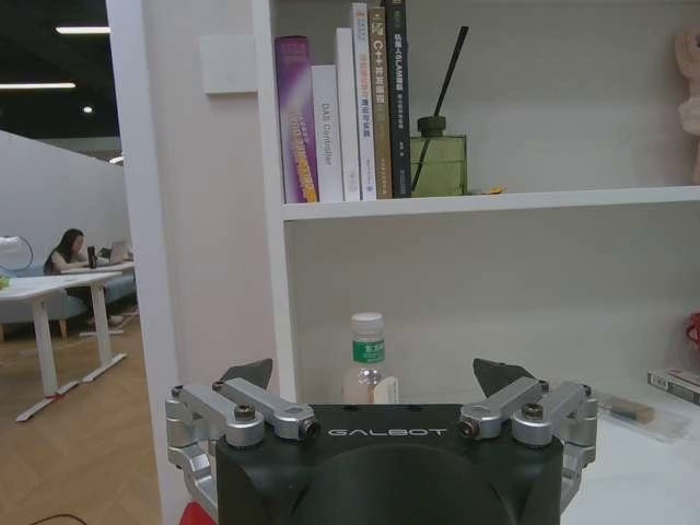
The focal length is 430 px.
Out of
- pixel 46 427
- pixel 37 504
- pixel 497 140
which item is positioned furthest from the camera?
pixel 46 427

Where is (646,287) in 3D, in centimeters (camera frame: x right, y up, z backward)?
(55.5, -3.5, -80.1)

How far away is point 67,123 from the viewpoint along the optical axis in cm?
542.6

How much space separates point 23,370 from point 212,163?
3696mm

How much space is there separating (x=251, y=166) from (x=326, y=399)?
42.2 centimetres

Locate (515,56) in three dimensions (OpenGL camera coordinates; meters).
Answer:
(0.281, 0.363, -0.730)

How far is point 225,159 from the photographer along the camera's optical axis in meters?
0.714

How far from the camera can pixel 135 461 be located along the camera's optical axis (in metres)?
2.000

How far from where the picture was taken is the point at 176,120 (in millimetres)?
702

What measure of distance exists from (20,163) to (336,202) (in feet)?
16.583

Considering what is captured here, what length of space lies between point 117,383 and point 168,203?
279.5cm

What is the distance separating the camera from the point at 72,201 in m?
4.840

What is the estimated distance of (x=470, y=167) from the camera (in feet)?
2.453

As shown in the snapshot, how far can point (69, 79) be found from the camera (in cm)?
546.2

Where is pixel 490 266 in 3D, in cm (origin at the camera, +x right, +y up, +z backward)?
(25.0, 0.4, -77.0)

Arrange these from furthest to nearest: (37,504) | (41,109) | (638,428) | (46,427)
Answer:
1. (41,109)
2. (46,427)
3. (37,504)
4. (638,428)

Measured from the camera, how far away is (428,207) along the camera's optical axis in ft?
1.649

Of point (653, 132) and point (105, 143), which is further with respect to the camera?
point (105, 143)

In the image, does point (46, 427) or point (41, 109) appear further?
point (41, 109)

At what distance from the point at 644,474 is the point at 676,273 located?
0.449 meters

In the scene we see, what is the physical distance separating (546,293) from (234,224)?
0.569m

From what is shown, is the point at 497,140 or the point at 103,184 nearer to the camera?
the point at 497,140

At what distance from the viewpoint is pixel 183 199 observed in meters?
0.718
